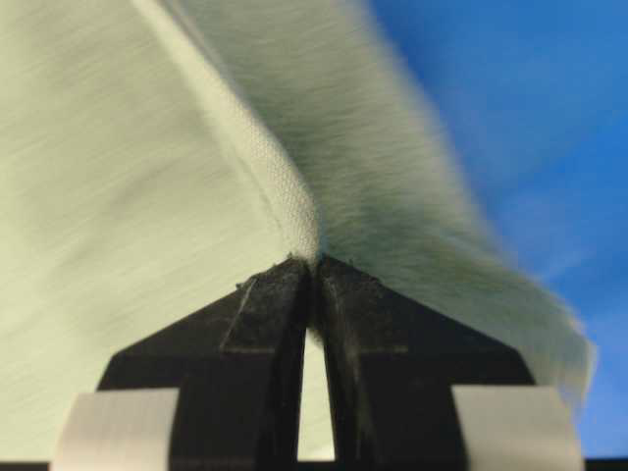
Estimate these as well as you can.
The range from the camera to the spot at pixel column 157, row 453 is 7.7 centimetres.
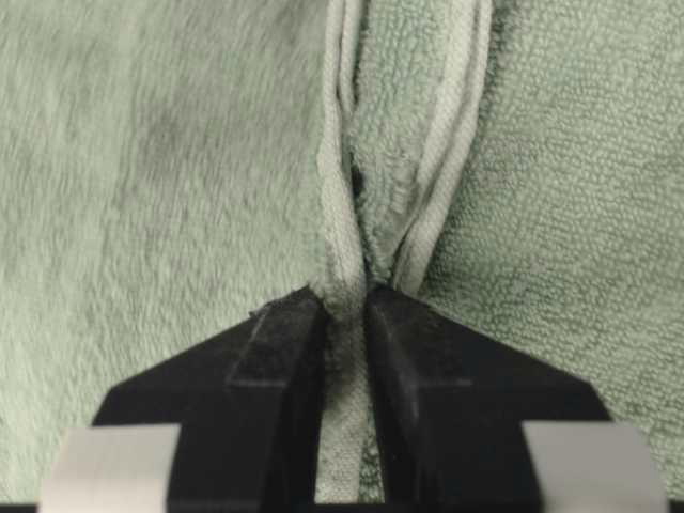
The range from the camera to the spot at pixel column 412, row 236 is 13.4 centimetres.
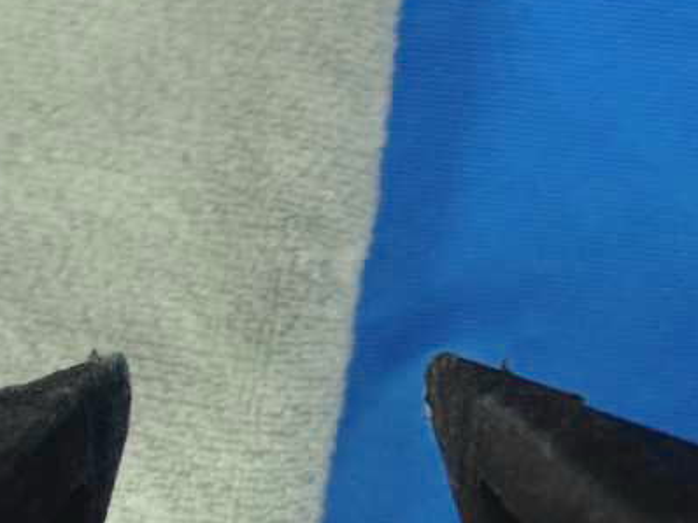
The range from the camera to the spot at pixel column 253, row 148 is 24.4 centimetres.
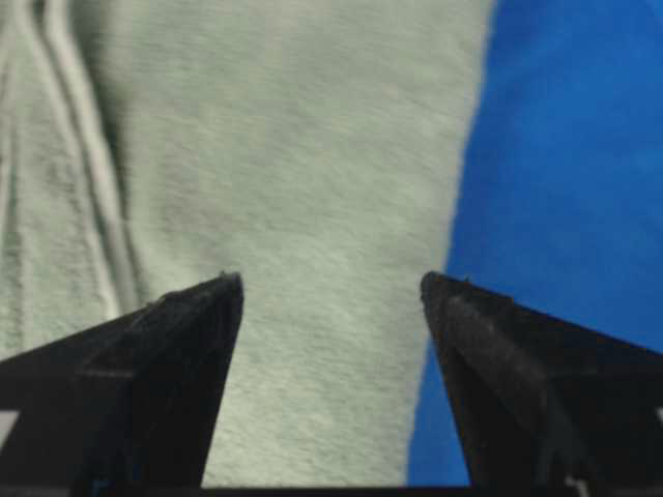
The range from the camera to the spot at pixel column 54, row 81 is 25.9 centimetres.
